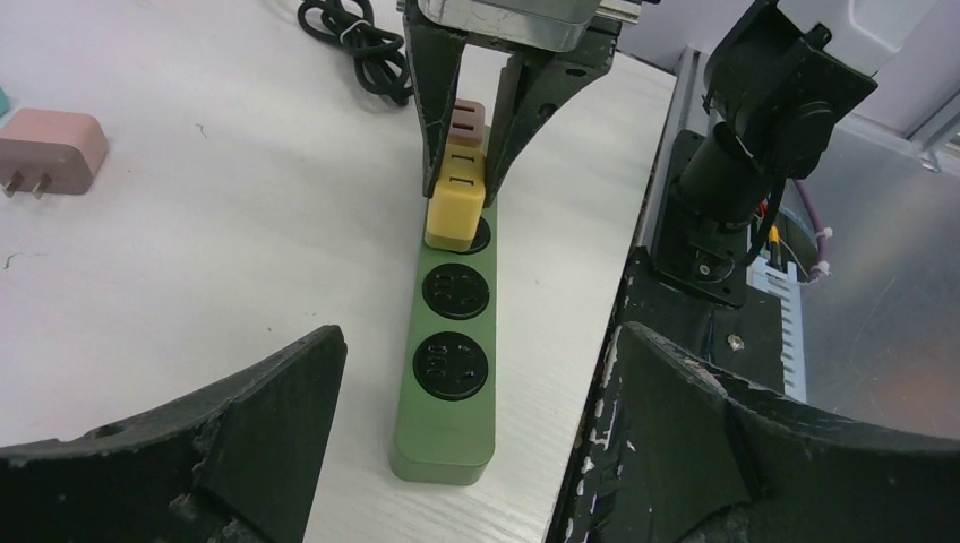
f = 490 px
From the camera's spot, on which side of the green power strip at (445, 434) should I tell someone to look for the pink USB plug at (51, 140), right or left?
left

If the image were rotated 90 degrees counterclockwise, would the yellow plug at (454, 206) be below or above the pink USB plug at (51, 140)?
above

